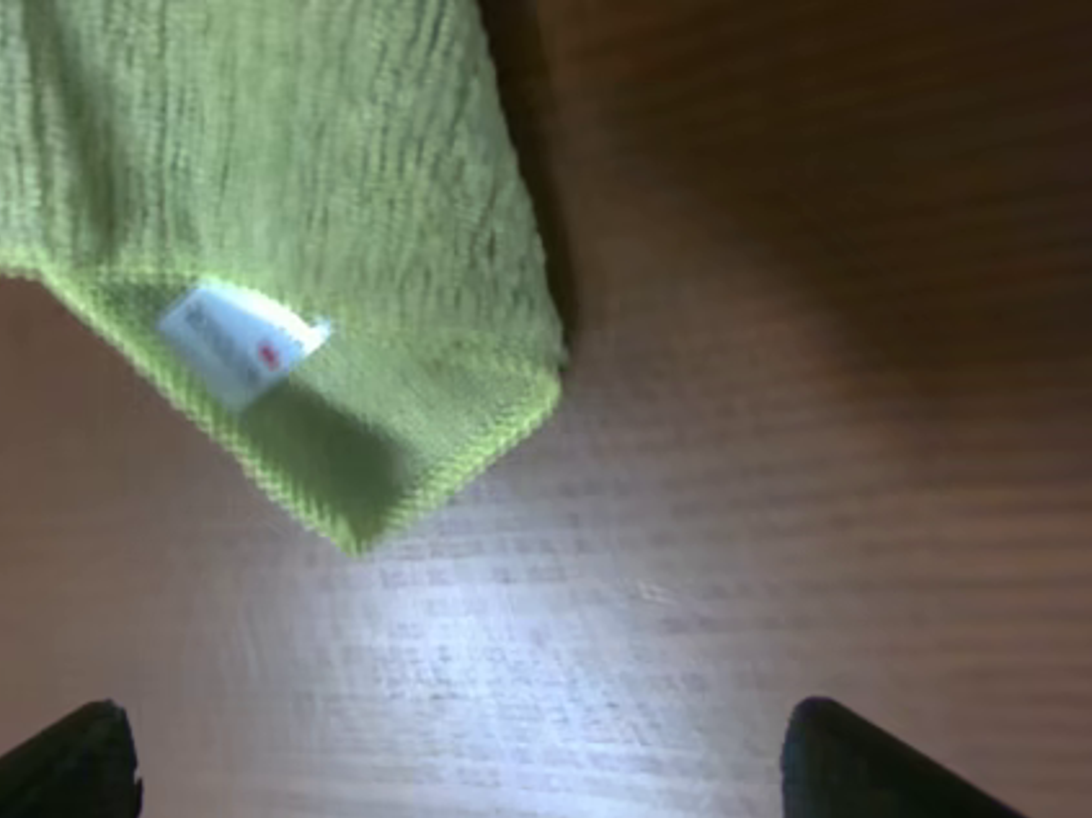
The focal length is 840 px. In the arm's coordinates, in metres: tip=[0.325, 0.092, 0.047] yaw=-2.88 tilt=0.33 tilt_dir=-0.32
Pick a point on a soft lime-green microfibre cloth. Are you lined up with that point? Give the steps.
Soft lime-green microfibre cloth: pixel (125, 150)
Where the gripper would land: (537, 583)
Gap right in the picture ~ -0.065 m
Gap up in the picture ~ 0.072 m
Picture right, in the arm's axes = (cos(yaw), sin(yaw)) = (cos(-2.88), sin(-2.88)) = (-0.966, -0.259)
Picture up, in the arm's axes = (-sin(yaw), cos(yaw)) = (0.259, -0.966)
Move = gap right * picture right + gap up * picture up = -0.065 * (-0.966, -0.259) + 0.072 * (0.259, -0.966) = (0.081, -0.053) m
Target = tip + move = (0.325, 0.092) + (0.081, -0.053) = (0.406, 0.039) m
Distance to move = sqrt(0.081**2 + (-0.053)**2) = 0.097 m
Lined up (within 0.02 m)? 0.097 >= 0.02, so no
